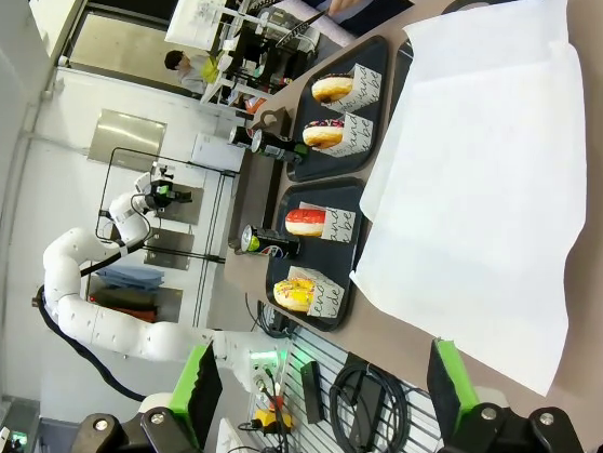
the white paper @ column 483, row 175 camera distance	1.3 ft
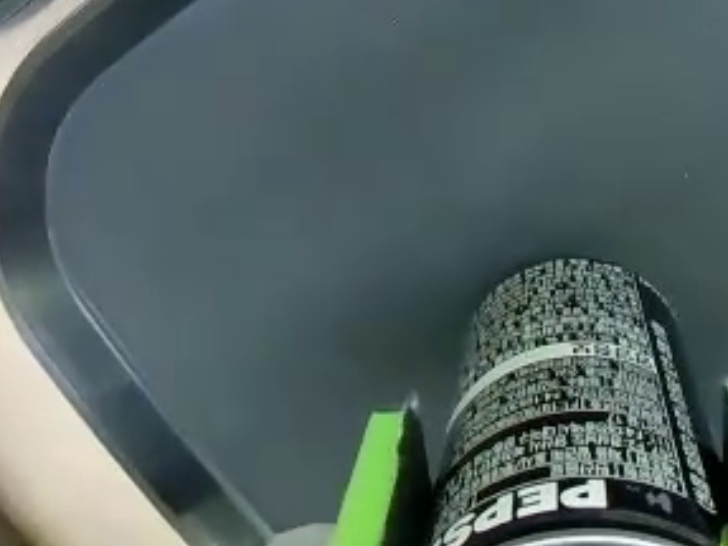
the spot at column 523, row 504 camera distance	0.4 ft
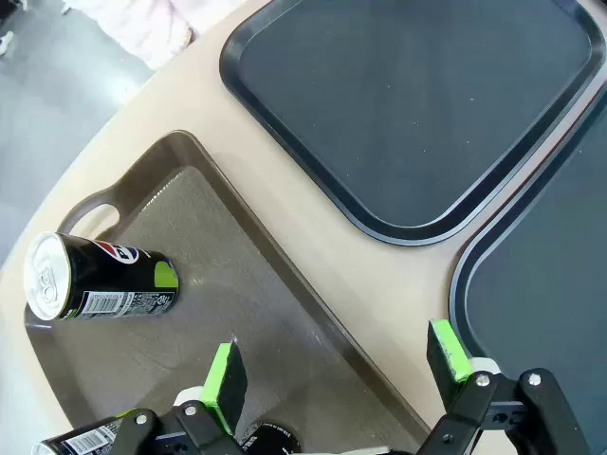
the Pepsi can @ column 95, row 281 camera distance	0.6 ft
